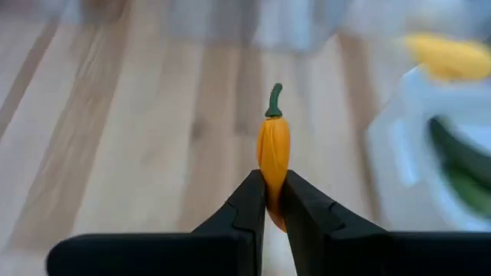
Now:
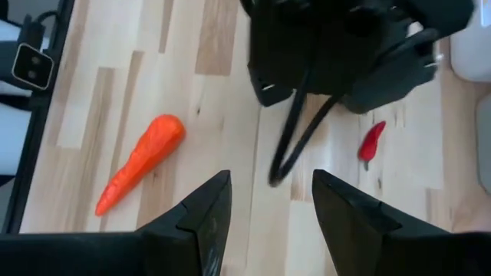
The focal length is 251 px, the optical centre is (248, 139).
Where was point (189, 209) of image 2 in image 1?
on the gripper
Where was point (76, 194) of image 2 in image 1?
out of view
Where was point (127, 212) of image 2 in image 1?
out of view
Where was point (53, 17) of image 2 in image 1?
out of view
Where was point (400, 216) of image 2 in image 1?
on the gripper
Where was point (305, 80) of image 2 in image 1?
moved
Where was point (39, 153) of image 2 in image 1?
out of view
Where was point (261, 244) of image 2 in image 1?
out of view
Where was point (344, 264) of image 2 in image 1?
on the gripper
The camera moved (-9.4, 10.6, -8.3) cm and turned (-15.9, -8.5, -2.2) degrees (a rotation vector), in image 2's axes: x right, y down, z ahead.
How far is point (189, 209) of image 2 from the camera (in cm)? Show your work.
Match in image 1: it moves with the camera, so can't triangulate
Depth by eye ≈ 7.0 cm
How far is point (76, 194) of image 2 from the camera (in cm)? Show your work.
Match in image 1: out of view, so can't triangulate
Depth by eye ≈ 30.2 cm
